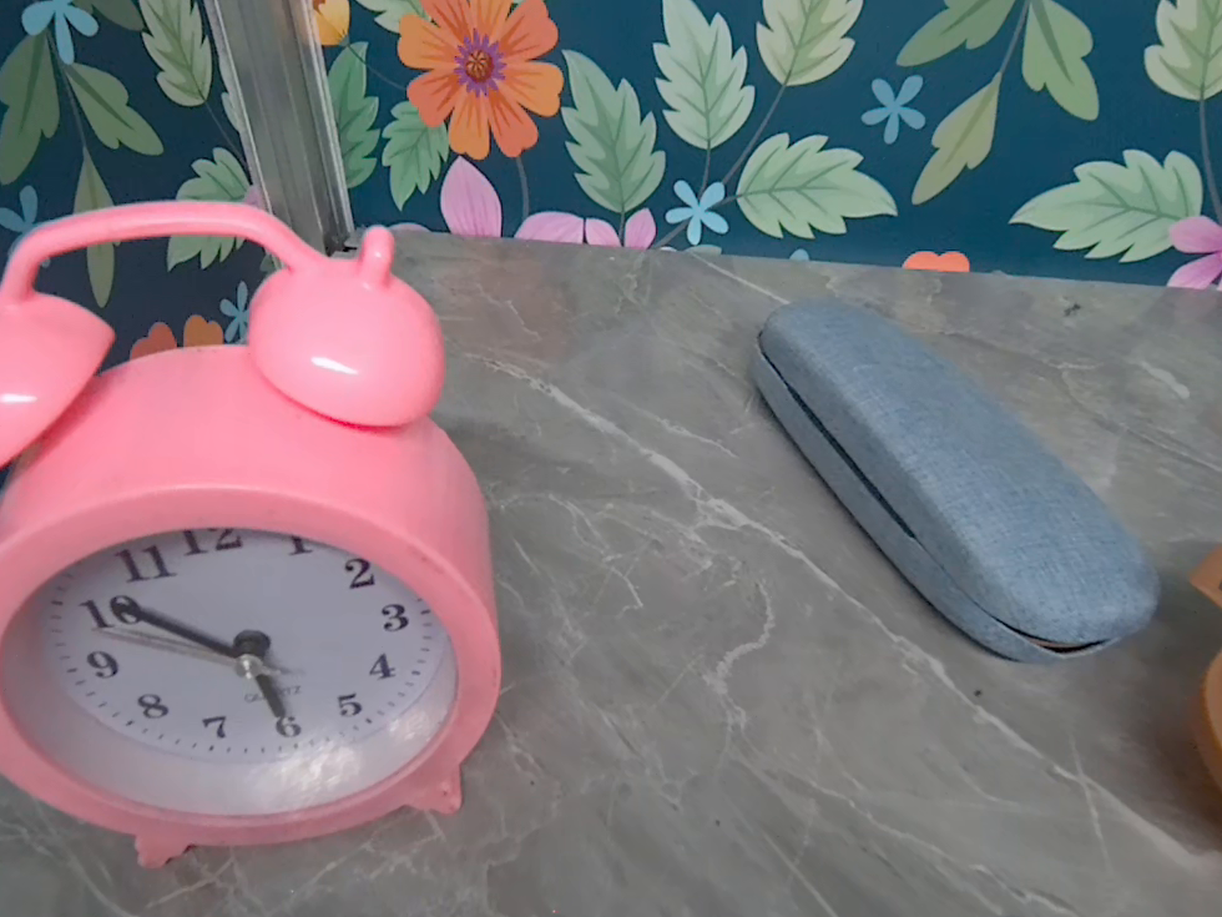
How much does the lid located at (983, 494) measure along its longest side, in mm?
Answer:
~157 mm
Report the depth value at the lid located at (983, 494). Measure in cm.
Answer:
~24.5 cm
